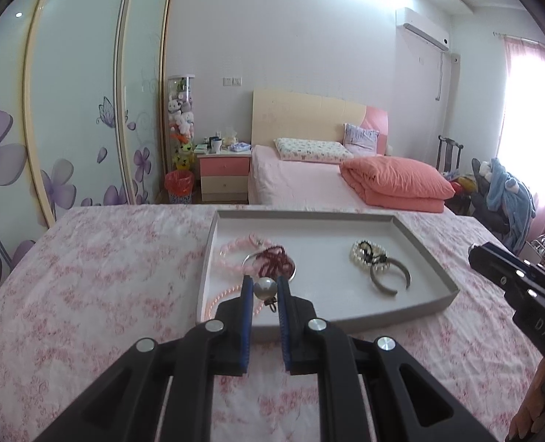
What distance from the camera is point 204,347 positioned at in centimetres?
6.2

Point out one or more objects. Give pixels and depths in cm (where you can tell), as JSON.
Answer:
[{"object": "bedspread", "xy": [93, 281], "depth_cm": 22.4}, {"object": "open grey bangle", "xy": [390, 281]}, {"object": "pearl earring", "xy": [265, 287], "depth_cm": 12.0}, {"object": "shallow grey tray", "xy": [427, 304], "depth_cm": 20.3}]

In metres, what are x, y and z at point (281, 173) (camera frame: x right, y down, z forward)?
(0.063, -0.323, 1.520)

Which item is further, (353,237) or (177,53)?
(177,53)

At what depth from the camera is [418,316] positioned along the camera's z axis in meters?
0.219

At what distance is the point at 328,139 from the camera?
7.077 feet

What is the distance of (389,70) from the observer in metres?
1.890

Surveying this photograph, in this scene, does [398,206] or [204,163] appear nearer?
[398,206]

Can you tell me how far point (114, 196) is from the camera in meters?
1.169

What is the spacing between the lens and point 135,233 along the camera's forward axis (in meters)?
0.329

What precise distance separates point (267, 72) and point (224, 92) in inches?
17.73

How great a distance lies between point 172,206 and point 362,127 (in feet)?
7.465

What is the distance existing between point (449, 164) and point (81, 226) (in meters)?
3.102

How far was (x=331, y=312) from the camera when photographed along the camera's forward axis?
23.5 cm

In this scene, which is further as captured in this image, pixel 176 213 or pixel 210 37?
pixel 210 37

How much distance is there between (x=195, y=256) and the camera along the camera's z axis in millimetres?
298

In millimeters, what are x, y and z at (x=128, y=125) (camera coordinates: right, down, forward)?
(-973, -665, 1220)

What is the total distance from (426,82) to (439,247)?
293.3 cm
